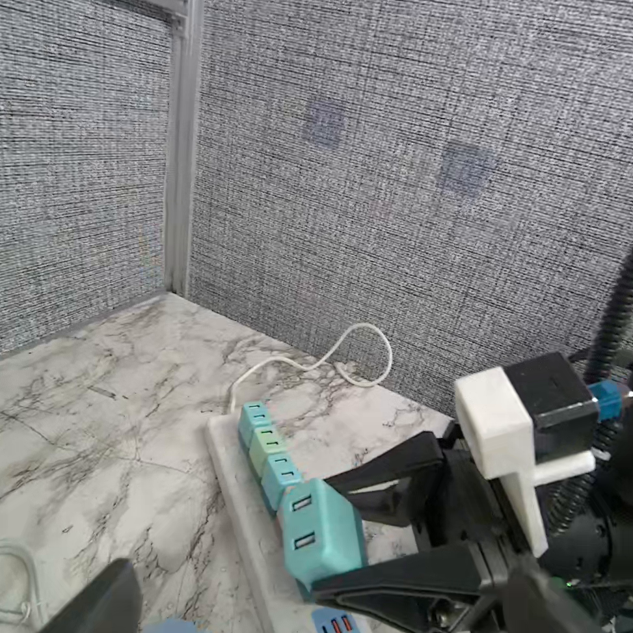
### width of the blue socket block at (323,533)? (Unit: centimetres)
4.2

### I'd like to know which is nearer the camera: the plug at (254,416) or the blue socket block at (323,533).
blue socket block

